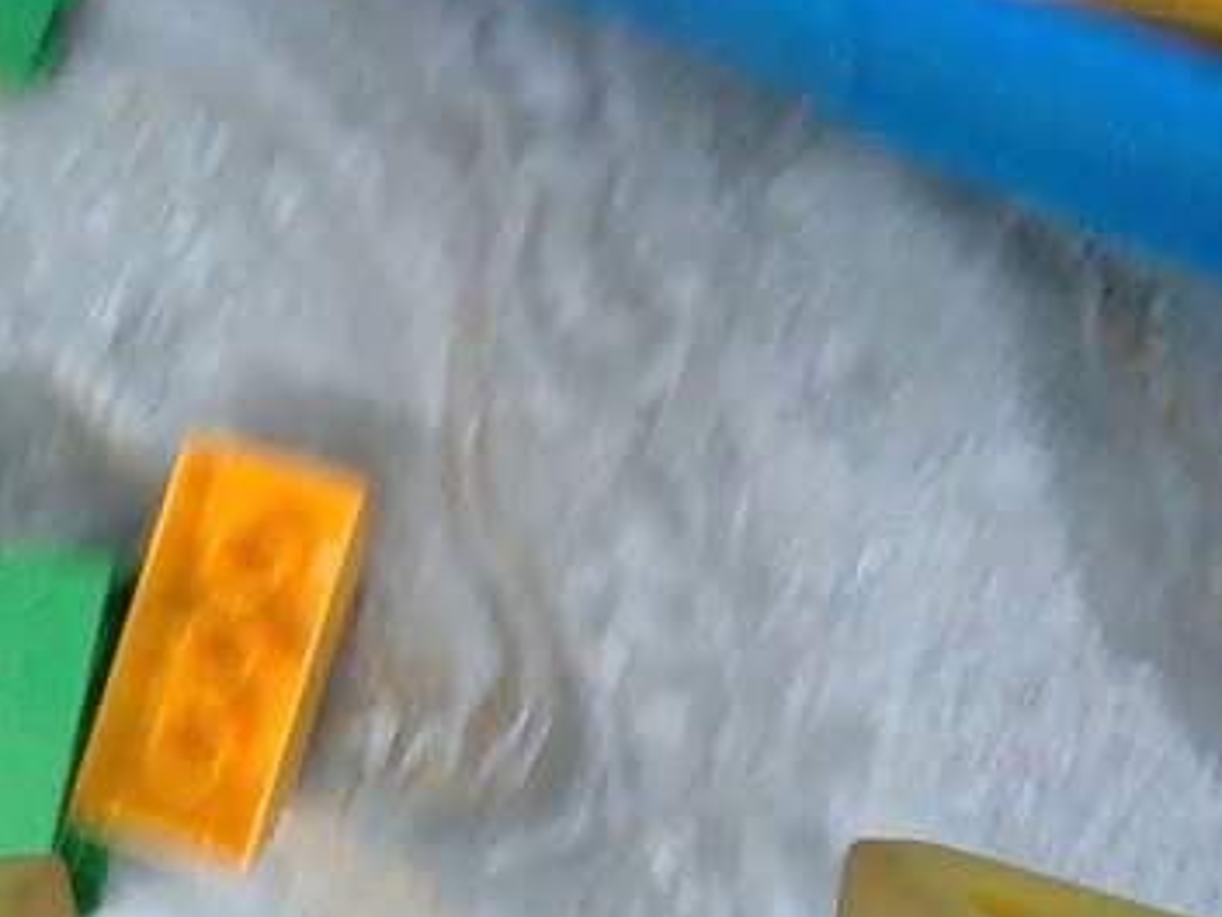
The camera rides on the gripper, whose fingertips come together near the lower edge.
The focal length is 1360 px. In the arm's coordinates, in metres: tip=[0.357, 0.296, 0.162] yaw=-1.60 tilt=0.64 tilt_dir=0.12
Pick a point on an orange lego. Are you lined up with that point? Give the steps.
Orange lego: at (220, 640)
Spot straight below the gripper: (552, 761)
Error right in the image ≈ -0.053 m
Error up in the image ≈ 0.021 m
Image right, in the arm's axes = (cos(yaw), sin(yaw)) = (cos(-1.60), sin(-1.60)) = (-0.029, -1.000)
Image up, in the arm's axes = (-sin(yaw), cos(yaw)) = (1.000, -0.029)
Move = error right × image right + error up × image up = -0.053 × (-0.029, -1.000) + 0.021 × (1.000, -0.029) = (0.023, 0.052) m
Target = tip + move = (0.357, 0.296) + (0.023, 0.052) = (0.380, 0.348) m
Length of the move = √(0.023² + 0.052²) = 0.057 m
Lined up (within 0.02 m)? 0.057 ≥ 0.02, so no
